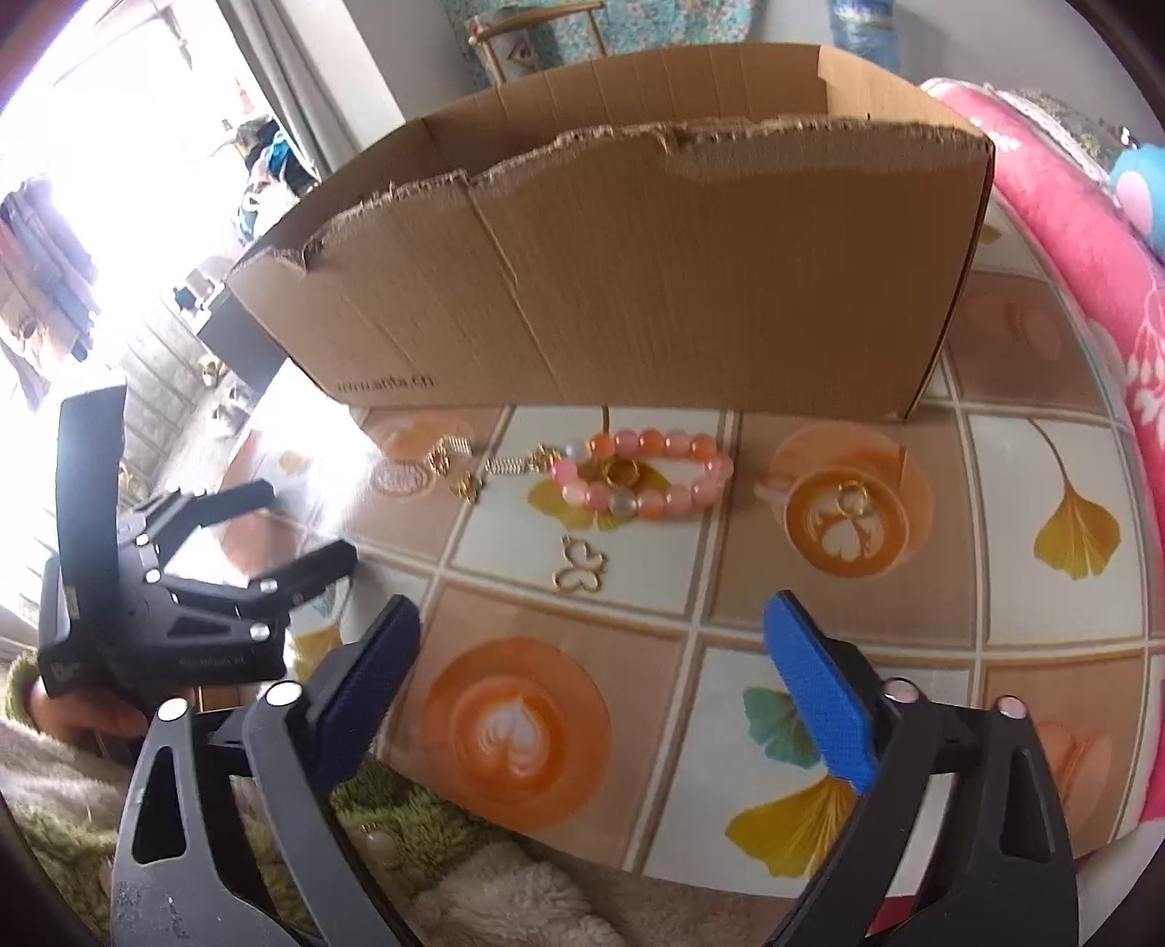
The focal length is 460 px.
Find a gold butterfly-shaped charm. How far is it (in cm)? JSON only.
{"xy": [584, 567], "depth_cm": 21.0}
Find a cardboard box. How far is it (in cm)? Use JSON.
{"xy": [754, 225], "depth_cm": 12.9}
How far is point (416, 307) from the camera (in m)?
0.203
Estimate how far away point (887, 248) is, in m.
0.117
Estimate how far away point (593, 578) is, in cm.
20.6
